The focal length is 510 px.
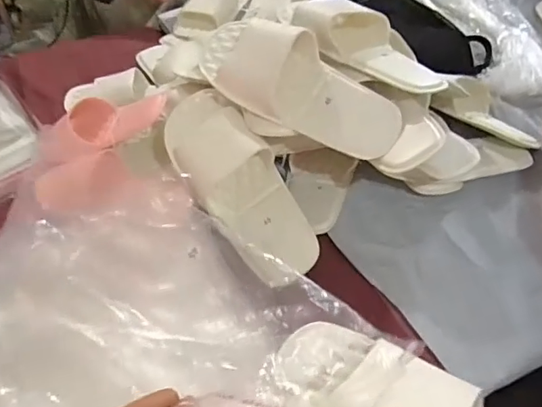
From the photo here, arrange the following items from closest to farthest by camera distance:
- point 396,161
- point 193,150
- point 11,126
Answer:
point 396,161
point 193,150
point 11,126

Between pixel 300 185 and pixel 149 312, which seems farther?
pixel 300 185

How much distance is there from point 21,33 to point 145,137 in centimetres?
160.4

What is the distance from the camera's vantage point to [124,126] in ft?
2.31

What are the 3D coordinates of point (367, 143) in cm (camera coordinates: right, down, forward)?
(11.3, -7.0, 59.3)

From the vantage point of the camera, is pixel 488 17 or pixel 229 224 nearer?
pixel 229 224

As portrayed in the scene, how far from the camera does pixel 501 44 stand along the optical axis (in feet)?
2.71

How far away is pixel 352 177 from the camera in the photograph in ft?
2.28

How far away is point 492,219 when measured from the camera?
633mm

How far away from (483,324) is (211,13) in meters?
0.73

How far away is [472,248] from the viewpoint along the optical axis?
613mm

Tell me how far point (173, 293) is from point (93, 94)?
403 mm

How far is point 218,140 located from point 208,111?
0.05 m

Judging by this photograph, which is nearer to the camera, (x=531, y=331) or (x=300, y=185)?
(x=531, y=331)

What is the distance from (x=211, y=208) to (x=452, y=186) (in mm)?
312

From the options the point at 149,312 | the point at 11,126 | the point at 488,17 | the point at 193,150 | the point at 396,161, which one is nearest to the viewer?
the point at 149,312

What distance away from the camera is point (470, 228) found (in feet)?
2.07

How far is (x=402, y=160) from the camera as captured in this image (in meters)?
0.57

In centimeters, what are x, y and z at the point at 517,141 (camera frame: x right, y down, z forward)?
(33.0, -8.3, 67.5)

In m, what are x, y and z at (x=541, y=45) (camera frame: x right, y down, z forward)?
(0.450, -0.262, 0.832)

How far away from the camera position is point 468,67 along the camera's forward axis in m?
0.85

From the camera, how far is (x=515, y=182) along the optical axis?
671 mm

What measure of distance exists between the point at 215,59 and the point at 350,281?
32.2 centimetres
